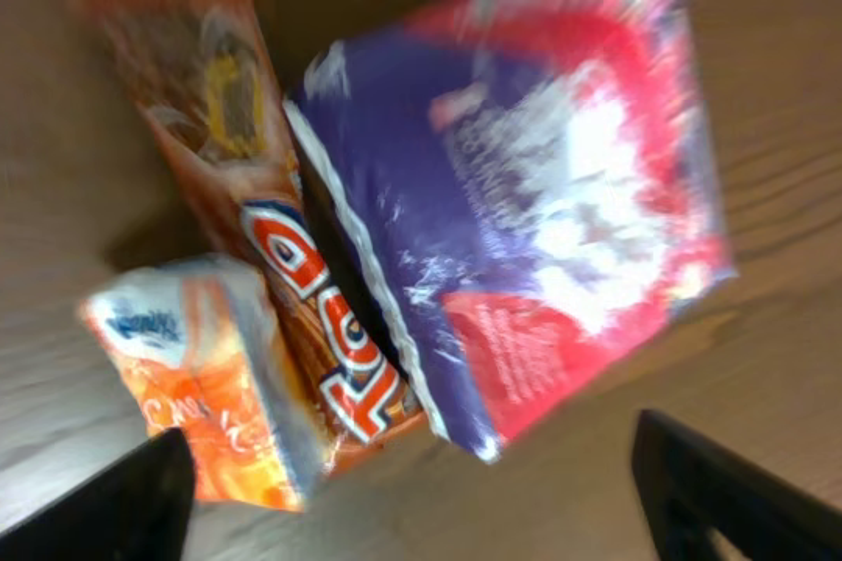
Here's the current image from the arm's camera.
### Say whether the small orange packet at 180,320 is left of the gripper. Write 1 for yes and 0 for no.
1

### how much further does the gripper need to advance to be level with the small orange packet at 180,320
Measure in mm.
55 mm.

